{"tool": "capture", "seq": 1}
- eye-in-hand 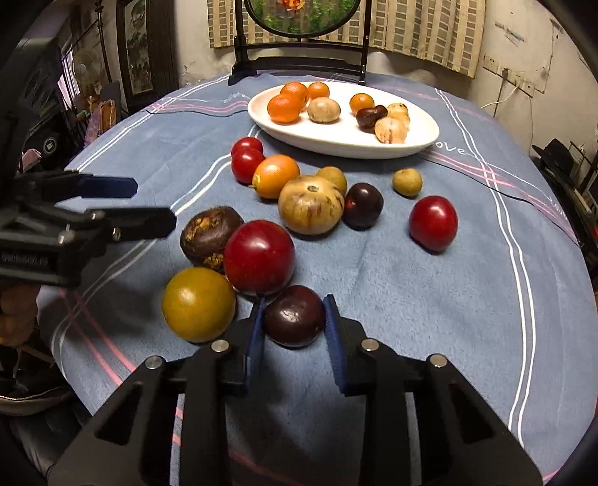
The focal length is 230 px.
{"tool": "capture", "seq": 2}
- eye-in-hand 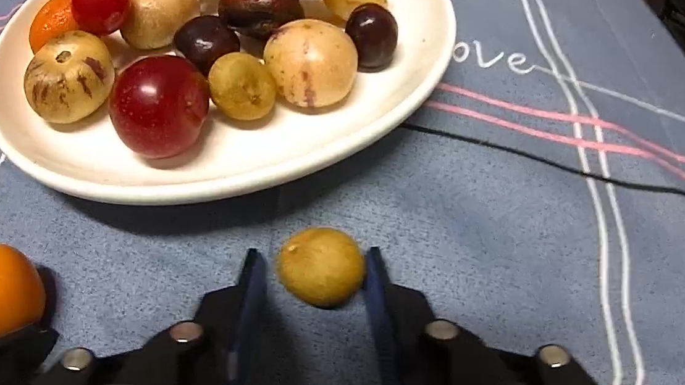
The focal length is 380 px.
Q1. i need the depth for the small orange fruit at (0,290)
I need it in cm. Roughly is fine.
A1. 9

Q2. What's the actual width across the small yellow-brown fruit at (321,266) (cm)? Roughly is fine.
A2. 3

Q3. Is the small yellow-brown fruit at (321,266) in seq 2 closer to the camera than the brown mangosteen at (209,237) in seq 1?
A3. yes

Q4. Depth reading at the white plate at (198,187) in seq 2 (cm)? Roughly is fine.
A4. 10

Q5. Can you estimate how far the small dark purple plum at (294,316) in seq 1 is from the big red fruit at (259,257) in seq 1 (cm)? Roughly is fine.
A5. 3

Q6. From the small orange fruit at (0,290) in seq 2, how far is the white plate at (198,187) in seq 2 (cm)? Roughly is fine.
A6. 8

